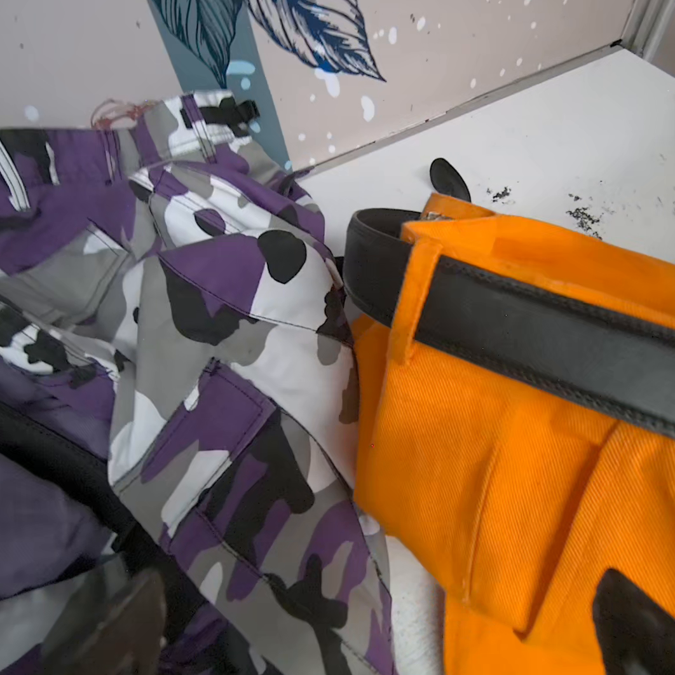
Query: need to line the fingers up with the unpinned orange cloth trousers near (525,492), which way, left or right? Reply in plain English.
Result: Easy: right.
Query: Measured only along the gripper's pointing direction, how far away from the fingertips is the unpinned orange cloth trousers? A rough figure will do. Reply in plain English.
Result: Still 3 inches.
